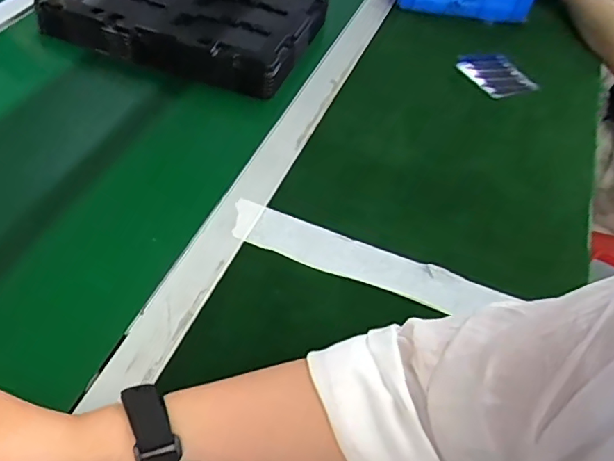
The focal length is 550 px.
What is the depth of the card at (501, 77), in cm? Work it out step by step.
Endpoints: (455, 65), (538, 88)
Real size ≈ 12.6 cm
Size in the image = √((538 - 455)² + (88 - 65)²) = 86 px
Distance = focal length × real size / size in the image = 550 × 12.6 / 86 = 80.6 cm
